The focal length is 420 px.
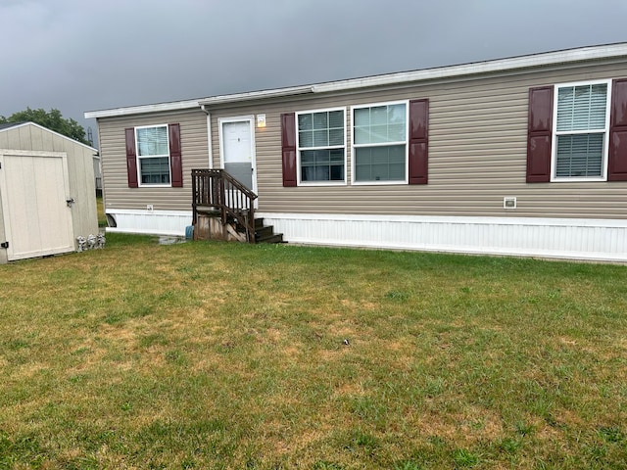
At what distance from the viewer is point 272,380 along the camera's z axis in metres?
2.58

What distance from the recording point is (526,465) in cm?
180

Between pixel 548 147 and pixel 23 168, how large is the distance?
795cm

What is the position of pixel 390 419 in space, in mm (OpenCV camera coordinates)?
(395, 949, 2150)

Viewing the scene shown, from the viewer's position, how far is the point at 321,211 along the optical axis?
8.00m

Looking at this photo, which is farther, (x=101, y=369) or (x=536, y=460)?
(x=101, y=369)

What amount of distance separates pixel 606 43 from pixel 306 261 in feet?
16.8

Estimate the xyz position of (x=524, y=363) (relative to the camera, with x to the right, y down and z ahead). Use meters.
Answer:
(1.40, 0.85, 2.76)

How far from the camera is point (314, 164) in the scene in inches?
314

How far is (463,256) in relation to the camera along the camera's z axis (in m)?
6.61

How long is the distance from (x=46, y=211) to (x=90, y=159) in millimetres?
1217

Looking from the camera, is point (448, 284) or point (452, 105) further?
point (452, 105)

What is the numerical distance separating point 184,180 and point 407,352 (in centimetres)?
740

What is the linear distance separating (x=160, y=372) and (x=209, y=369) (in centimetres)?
31

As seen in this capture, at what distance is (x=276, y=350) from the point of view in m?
3.06

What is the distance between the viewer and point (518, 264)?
5.85m

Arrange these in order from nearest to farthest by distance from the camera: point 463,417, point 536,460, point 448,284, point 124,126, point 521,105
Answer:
point 536,460 → point 463,417 → point 448,284 → point 521,105 → point 124,126

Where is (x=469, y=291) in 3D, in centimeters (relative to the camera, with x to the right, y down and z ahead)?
(170, 61, 454)

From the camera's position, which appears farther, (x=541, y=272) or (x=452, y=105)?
(x=452, y=105)

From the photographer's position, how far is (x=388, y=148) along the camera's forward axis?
24.1ft

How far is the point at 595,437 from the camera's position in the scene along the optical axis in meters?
1.97

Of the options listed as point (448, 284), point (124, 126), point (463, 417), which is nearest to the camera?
point (463, 417)

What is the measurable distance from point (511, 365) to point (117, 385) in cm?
250
